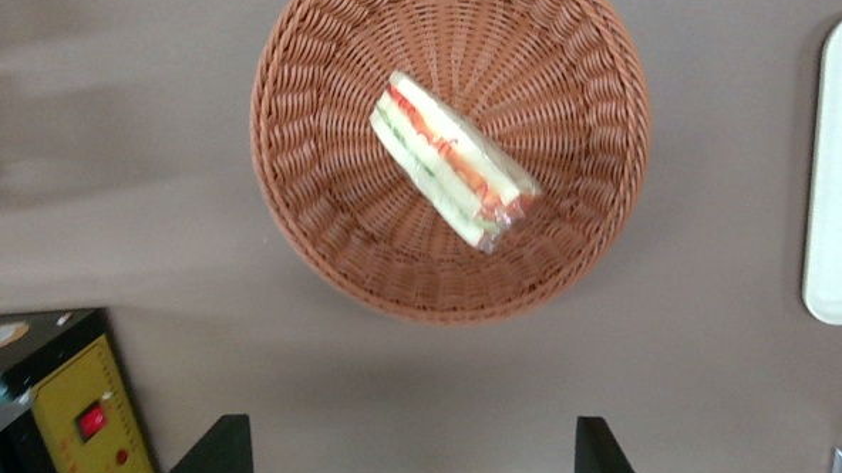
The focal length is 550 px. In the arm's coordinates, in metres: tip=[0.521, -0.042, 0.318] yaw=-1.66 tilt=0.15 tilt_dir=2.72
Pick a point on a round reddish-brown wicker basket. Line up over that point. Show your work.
Round reddish-brown wicker basket: at (465, 6)
Going straight down, the gripper lands at: (453, 234)
Gap right in the image ~ 0.006 m
Gap up in the image ~ 0.148 m
Image right, in the arm's axes = (cos(yaw), sin(yaw)) = (cos(-1.66), sin(-1.66)) = (-0.089, -0.996)
Image up, in the arm's axes = (-sin(yaw), cos(yaw)) = (0.996, -0.089)
Move = gap right * image right + gap up * image up = 0.006 * (-0.089, -0.996) + 0.148 * (0.996, -0.089) = (0.147, -0.019) m
Target = tip + move = (0.521, -0.042) + (0.147, -0.019) = (0.668, -0.061) m
Length of the move = sqrt(0.147**2 + (-0.019)**2) = 0.148 m
Already lined up (within 0.02 m)? 0.148 >= 0.02, so no
